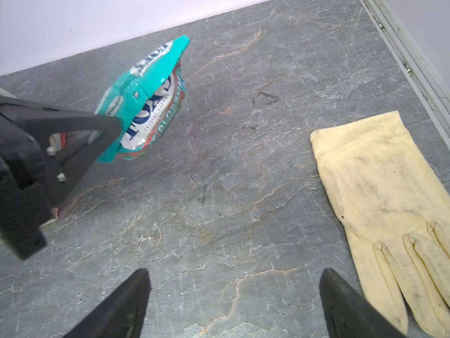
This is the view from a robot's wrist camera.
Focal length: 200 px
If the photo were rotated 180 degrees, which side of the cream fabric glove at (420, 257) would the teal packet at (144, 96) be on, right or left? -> right
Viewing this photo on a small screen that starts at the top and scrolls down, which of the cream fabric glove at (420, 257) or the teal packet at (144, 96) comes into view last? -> the cream fabric glove
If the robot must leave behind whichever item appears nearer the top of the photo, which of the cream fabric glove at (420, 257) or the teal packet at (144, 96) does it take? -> the cream fabric glove
